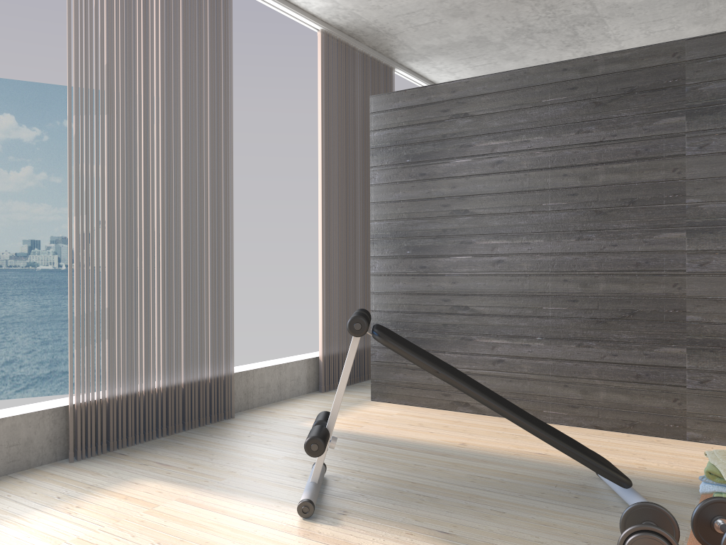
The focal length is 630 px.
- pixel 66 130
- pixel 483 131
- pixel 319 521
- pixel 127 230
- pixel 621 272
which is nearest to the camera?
pixel 319 521

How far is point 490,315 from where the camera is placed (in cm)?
395

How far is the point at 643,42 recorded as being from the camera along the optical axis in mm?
5135

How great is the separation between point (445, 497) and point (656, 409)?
1.57 metres

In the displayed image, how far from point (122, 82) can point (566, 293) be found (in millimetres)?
2713

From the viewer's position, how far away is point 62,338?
2988 cm

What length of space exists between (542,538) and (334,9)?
369cm

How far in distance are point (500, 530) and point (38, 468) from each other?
6.95 feet

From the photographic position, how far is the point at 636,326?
349 centimetres

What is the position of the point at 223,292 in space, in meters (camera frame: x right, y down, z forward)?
(-0.86, 0.12, 3.89)

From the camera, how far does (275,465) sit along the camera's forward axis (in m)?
2.97

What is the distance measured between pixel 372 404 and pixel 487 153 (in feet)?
6.00

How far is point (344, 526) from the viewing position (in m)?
2.25

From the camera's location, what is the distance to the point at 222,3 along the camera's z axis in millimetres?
3892

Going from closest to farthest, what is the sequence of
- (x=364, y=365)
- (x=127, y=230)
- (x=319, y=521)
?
(x=319, y=521) < (x=127, y=230) < (x=364, y=365)

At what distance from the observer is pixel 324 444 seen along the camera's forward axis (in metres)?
2.35

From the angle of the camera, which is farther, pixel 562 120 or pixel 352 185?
pixel 352 185

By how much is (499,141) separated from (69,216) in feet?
8.16

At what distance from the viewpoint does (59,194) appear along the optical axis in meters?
29.8

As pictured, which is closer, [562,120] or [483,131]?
[562,120]

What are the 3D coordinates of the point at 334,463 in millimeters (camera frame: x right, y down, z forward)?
(-133, 907, 2983)

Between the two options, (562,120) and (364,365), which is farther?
(364,365)

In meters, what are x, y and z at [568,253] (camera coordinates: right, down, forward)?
(1.20, -0.11, 3.69)
